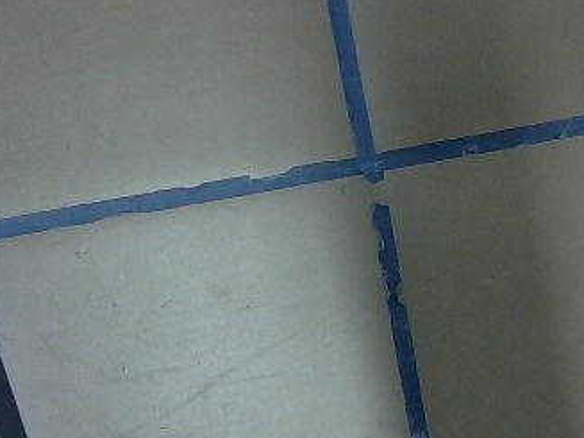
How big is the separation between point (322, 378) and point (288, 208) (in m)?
0.095

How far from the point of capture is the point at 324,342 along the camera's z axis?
448 mm

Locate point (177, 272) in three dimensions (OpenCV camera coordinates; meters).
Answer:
(-0.060, 0.028, 0.445)

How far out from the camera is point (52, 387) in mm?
458

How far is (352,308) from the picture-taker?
0.444 metres

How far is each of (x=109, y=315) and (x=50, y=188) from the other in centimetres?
7.3

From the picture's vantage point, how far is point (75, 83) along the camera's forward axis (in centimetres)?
43.1

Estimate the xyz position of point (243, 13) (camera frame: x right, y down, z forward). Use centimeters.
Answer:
(-2.4, -10.3, 42.1)

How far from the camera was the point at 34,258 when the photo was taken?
1.466 ft

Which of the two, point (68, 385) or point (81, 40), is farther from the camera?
point (68, 385)

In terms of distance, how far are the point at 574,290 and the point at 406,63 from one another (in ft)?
0.497

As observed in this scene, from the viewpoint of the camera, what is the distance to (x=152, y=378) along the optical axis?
0.455 m

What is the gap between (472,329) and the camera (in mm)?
442

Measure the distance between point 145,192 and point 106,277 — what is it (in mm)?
51

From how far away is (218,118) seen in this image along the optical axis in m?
0.430

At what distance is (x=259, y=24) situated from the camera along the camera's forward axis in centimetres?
42.1

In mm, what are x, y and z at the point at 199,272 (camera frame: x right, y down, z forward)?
(-49, 28, 444)

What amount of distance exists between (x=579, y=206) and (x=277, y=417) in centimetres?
19.9

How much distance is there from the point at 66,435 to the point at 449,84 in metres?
0.279

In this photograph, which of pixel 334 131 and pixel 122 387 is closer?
pixel 334 131
